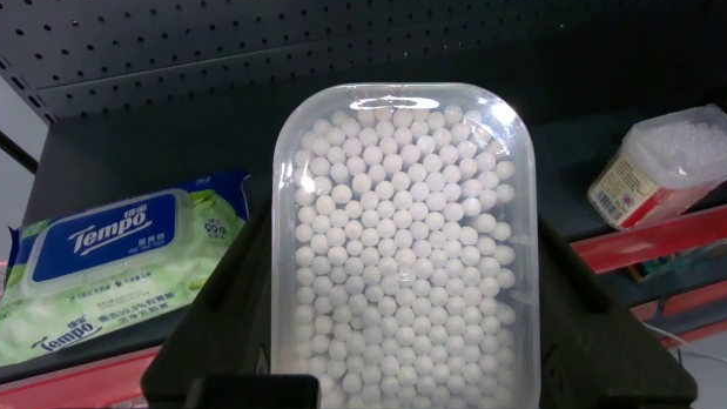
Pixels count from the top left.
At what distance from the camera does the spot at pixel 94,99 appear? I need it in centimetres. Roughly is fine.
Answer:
about 44 cm
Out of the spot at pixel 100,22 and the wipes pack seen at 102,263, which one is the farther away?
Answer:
the spot at pixel 100,22
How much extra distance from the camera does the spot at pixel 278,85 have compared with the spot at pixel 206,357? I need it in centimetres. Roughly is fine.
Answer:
about 40 cm
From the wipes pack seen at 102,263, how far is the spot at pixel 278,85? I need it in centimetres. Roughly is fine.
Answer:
about 29 cm
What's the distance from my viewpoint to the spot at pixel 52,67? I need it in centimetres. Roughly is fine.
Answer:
about 41 cm
